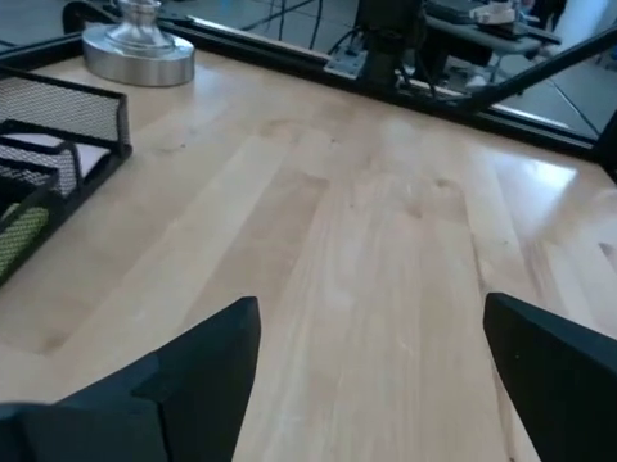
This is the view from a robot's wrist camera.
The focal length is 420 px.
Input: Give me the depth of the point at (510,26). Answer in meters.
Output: I'd say 0.940m.
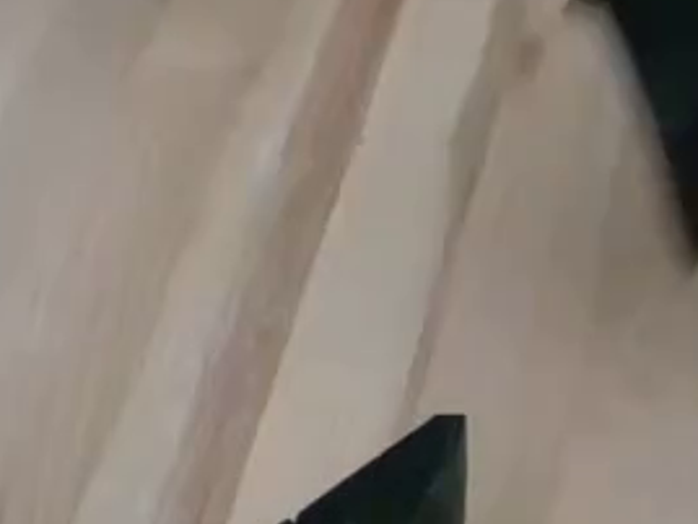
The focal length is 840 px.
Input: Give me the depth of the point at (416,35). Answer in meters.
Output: I'd say 0.327m.
